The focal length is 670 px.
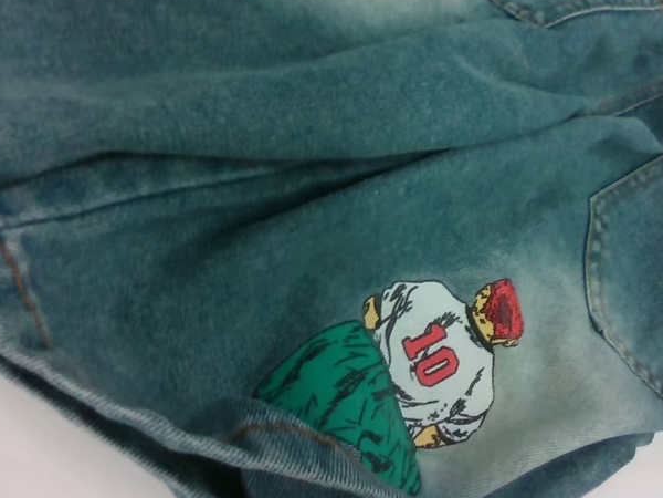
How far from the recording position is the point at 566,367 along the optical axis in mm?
273

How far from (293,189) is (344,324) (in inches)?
1.88

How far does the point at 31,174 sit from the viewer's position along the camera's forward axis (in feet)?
0.53

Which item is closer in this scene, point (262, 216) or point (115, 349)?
point (115, 349)

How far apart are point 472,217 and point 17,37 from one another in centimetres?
17.2

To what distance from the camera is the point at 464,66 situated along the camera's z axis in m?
0.25

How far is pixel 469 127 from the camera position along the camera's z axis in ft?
0.81

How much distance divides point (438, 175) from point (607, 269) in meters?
0.11

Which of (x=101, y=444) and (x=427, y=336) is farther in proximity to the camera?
(x=427, y=336)

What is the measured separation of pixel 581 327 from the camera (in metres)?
0.29

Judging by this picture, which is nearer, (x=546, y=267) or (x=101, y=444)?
(x=101, y=444)

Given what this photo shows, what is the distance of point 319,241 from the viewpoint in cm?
22.2

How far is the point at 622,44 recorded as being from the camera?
341 mm

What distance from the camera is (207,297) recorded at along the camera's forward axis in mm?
197

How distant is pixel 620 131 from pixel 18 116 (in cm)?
26.0

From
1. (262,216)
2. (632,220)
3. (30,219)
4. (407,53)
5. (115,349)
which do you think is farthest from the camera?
(632,220)

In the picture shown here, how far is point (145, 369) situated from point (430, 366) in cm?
10.3

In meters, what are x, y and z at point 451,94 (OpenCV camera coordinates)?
(0.043, -0.055, 0.242)

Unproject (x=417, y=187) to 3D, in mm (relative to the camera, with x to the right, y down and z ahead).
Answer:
(31, -22, 244)

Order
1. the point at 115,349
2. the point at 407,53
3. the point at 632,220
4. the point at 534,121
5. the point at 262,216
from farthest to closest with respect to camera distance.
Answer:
the point at 632,220, the point at 534,121, the point at 407,53, the point at 262,216, the point at 115,349

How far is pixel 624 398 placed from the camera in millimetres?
275

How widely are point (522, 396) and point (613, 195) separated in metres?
0.12

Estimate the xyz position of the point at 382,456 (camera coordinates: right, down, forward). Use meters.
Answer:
(0.016, 0.064, 0.208)
